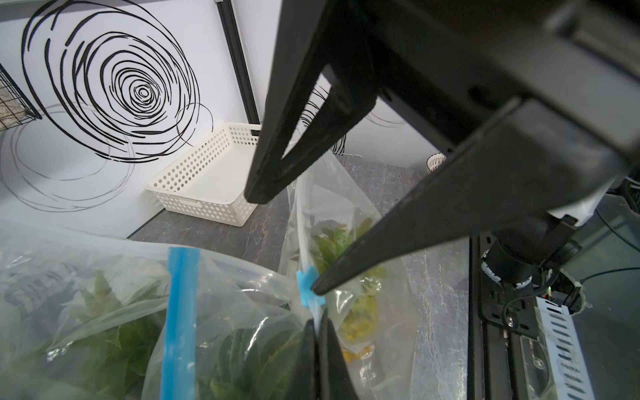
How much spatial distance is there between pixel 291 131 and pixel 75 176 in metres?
0.611

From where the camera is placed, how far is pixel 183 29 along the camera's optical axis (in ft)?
1.876

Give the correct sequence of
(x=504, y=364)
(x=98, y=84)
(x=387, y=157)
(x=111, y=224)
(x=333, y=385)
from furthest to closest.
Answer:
1. (x=387, y=157)
2. (x=111, y=224)
3. (x=98, y=84)
4. (x=504, y=364)
5. (x=333, y=385)

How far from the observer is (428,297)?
14.84 inches

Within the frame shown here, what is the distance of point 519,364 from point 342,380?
39.1 centimetres

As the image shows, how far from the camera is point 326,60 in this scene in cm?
7.4

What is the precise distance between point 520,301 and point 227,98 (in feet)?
2.841

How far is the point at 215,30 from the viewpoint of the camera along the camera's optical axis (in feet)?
2.127

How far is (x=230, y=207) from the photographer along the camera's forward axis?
0.472 meters

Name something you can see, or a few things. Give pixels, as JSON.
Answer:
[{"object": "blue slider", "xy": [307, 287]}]

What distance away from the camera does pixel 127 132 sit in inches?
20.39

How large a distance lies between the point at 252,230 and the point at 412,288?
34.9cm

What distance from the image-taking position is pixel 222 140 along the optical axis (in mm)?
750

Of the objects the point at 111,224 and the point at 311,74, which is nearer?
the point at 311,74

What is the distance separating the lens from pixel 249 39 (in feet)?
2.242

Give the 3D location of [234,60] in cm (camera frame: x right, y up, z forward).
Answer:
(-26.7, 42.6, 71.7)

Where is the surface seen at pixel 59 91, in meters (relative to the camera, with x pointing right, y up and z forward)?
(-0.475, 0.191, 0.411)

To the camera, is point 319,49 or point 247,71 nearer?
point 319,49
